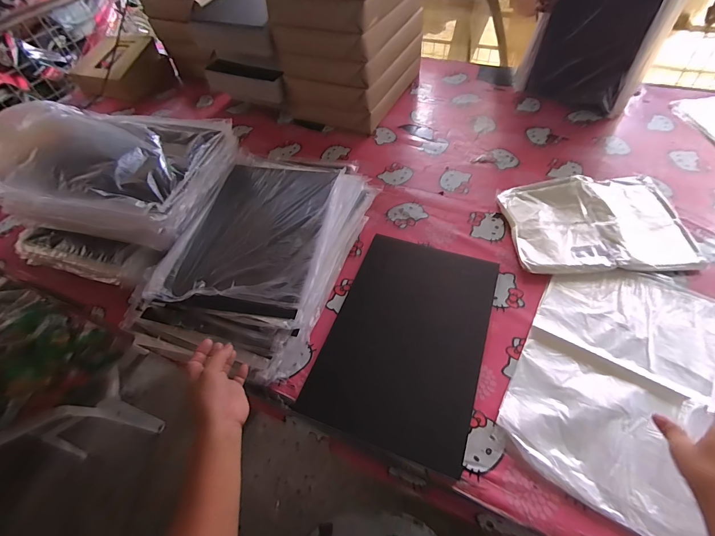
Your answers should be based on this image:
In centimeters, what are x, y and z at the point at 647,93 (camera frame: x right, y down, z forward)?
(85.1, -51.3, 101.3)

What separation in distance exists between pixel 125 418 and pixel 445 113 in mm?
1508

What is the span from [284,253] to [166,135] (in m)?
0.408

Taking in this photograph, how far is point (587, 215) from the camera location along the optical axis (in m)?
0.694

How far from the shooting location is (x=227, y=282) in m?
0.615

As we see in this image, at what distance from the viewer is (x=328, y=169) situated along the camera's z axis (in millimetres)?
799

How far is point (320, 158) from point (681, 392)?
846 millimetres

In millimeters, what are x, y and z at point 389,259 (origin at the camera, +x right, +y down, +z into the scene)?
(65, -18, 711)

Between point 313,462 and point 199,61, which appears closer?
point 199,61

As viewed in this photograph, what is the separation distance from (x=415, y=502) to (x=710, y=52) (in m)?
2.030

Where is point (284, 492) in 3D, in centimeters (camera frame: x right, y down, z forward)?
(-26.2, 80.7, 124.2)

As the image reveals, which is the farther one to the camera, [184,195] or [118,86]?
[118,86]

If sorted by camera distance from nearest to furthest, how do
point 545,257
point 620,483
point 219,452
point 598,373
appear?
point 219,452 < point 620,483 < point 598,373 < point 545,257

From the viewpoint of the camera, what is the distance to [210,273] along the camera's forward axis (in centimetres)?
62.4

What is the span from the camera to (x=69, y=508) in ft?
4.287

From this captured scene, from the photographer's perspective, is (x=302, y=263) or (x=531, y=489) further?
(x=302, y=263)

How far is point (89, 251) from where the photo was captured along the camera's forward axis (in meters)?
0.687

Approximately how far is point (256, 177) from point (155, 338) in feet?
1.300

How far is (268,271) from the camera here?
0.629m

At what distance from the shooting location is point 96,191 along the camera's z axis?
24.31 inches

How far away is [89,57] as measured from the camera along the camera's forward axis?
1.194 m

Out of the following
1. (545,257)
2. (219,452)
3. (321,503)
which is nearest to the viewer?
(219,452)

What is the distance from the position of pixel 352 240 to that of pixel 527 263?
0.337 metres
